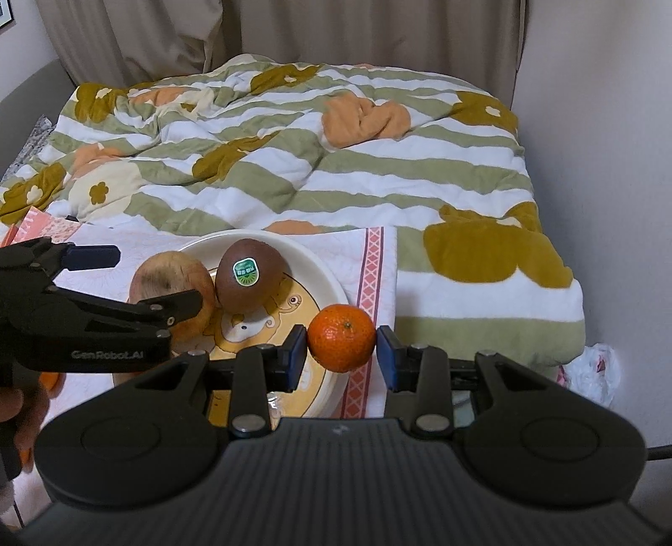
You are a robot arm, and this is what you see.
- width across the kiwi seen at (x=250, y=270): 2 in
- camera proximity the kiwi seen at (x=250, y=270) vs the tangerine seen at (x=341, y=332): the tangerine
